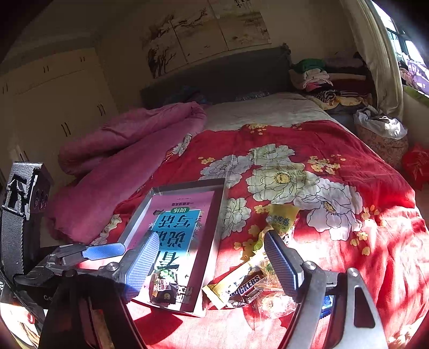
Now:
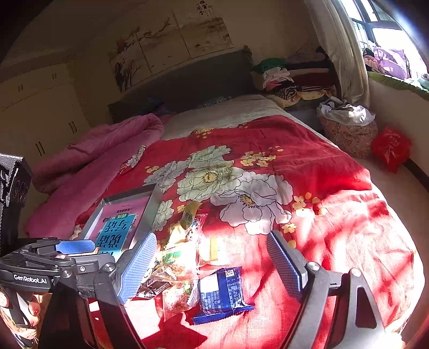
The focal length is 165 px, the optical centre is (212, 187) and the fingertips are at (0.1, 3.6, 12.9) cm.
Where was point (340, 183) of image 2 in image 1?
[395, 200]
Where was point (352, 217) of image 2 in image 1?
[404, 231]
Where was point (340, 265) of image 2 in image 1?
[397, 269]
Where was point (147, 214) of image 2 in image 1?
[222, 212]
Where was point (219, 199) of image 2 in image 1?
[303, 203]
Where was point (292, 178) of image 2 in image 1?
[362, 191]
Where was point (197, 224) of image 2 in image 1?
[292, 229]
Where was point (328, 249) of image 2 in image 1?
[391, 255]
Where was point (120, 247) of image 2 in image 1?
[186, 247]
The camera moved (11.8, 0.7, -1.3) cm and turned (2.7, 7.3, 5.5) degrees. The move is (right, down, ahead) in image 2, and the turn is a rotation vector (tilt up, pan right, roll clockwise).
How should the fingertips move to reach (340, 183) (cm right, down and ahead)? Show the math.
Same point in image 1: (395, 200)
Lens distortion: too large to triangulate
Depth by eye ≈ 22.7 cm
Right of the camera ≈ 22.8 cm
Down from the camera ≈ -0.8 cm
From the fingertips = (right, down, depth) − fingertips = (22.8, -0.8, 22.7) − (0.1, 3.6, 12.9) = (22.7, -4.4, 9.8) cm
Would the fingertips close on that exact spot? no
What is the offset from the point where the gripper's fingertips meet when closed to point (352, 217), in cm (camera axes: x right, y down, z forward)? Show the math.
Same point in image 1: (404, 231)
Lens distortion: too large to triangulate
Depth by eye ≈ 17.2 cm
Right of the camera ≈ 20.4 cm
Down from the camera ≈ 4.3 cm
From the fingertips = (right, down, depth) − fingertips = (20.4, 4.3, 17.2) − (0.1, 3.6, 12.9) = (20.3, 0.7, 4.3) cm
Would the fingertips close on that exact spot? no
